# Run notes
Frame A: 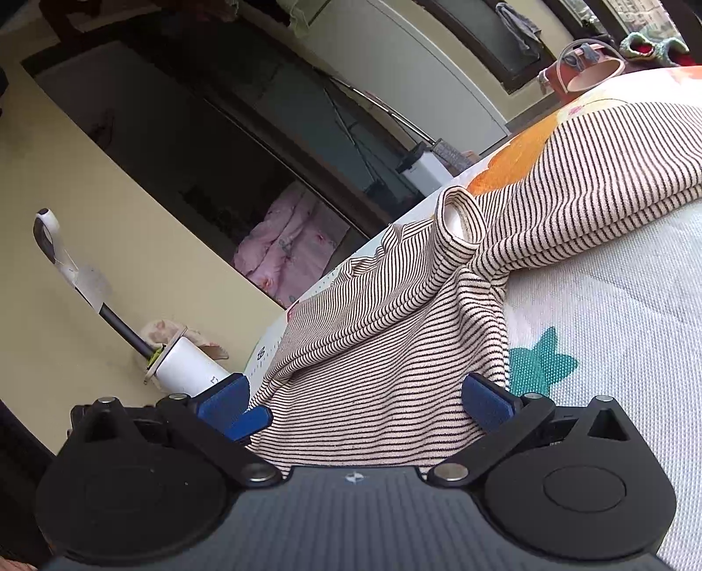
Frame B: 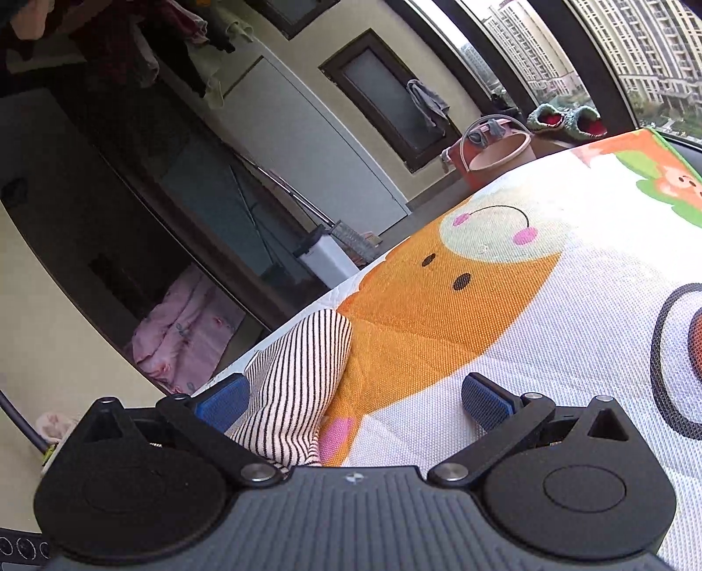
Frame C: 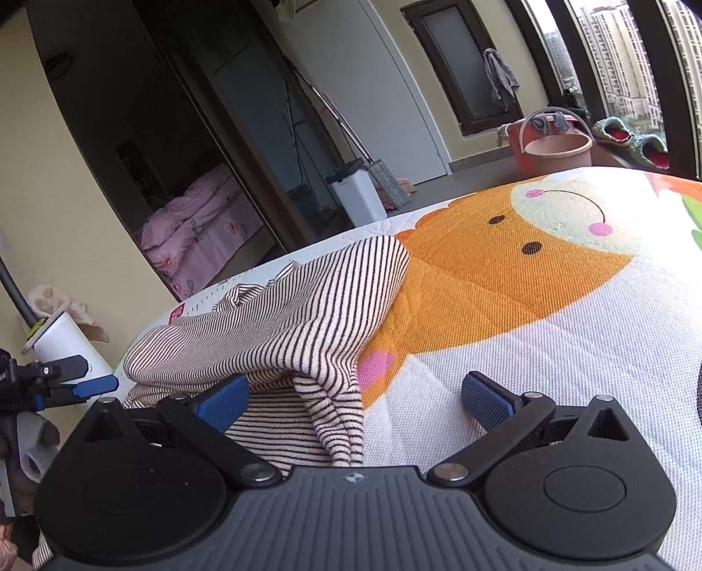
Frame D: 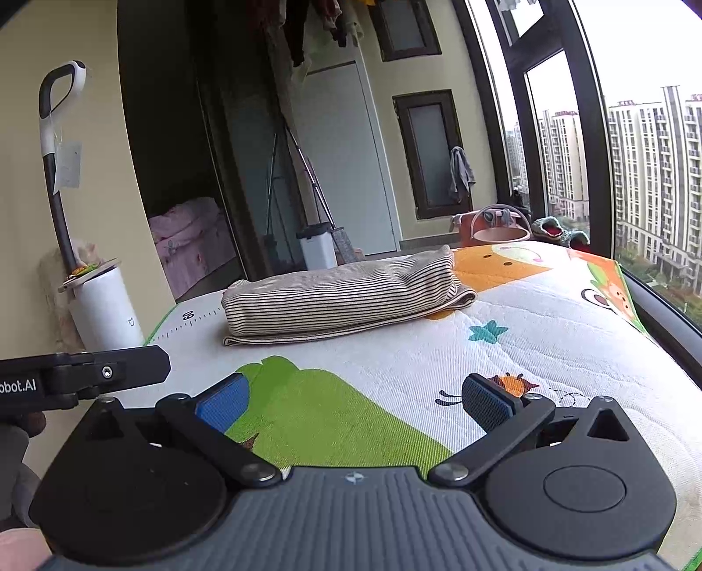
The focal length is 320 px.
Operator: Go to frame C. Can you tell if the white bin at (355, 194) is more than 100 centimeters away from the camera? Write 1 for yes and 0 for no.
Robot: 1
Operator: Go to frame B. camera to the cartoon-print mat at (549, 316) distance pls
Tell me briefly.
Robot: 13.5 centimeters from the camera.
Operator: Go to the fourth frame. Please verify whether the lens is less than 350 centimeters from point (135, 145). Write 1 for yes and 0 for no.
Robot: 1
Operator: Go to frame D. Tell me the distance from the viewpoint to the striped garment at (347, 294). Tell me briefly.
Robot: Around 38.3 centimeters.
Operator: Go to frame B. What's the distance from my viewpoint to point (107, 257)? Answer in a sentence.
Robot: Point (107, 257) sits about 155.2 centimeters away.
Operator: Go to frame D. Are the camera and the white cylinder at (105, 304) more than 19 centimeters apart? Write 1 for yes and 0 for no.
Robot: 1
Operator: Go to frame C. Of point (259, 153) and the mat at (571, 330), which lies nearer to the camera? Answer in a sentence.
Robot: The mat at (571, 330) is nearer the lens.
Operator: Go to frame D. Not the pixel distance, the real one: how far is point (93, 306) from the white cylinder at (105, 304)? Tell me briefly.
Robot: ~2.6 centimeters
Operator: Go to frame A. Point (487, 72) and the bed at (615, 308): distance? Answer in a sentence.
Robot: The distance is about 216.0 centimeters.
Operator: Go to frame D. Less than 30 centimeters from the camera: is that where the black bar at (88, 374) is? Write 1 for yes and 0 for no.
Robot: 1
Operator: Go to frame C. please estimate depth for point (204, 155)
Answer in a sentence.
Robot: It's about 180.2 centimeters away.
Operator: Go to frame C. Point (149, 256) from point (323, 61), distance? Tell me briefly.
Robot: Around 158.4 centimeters.
